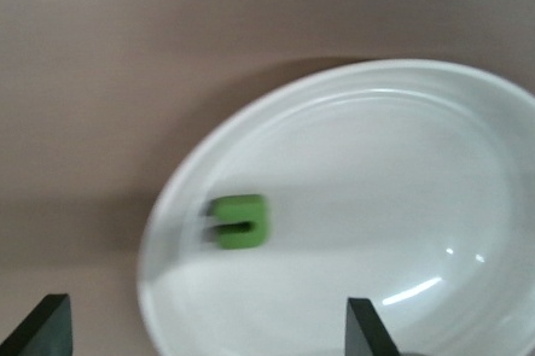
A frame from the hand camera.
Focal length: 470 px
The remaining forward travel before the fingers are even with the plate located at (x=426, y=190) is 5.2 centimetres.
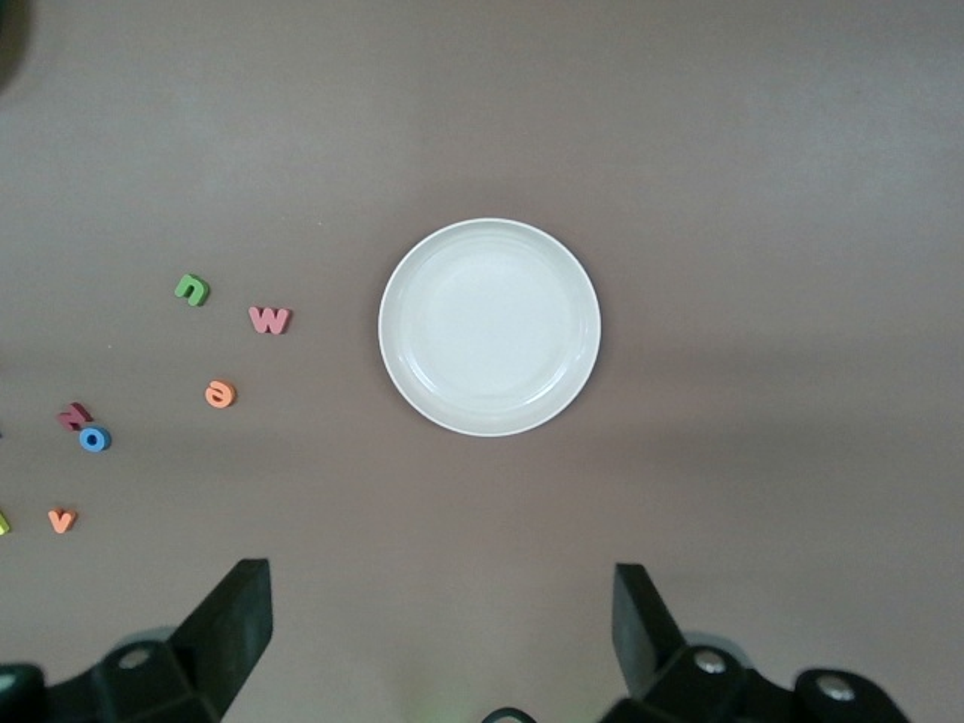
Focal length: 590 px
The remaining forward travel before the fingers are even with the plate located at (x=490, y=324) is 38.7 centimetres.
